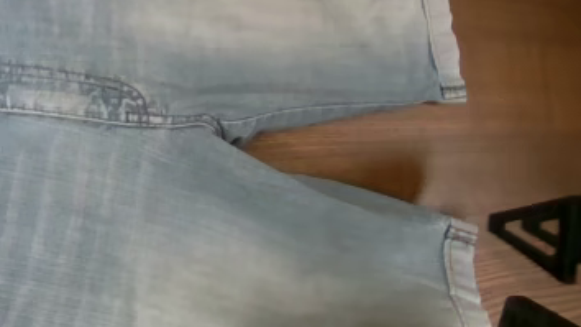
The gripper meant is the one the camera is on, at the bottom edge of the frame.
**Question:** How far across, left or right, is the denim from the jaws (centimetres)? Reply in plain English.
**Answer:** Maybe 8.2 centimetres left.

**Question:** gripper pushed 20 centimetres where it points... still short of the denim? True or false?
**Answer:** true

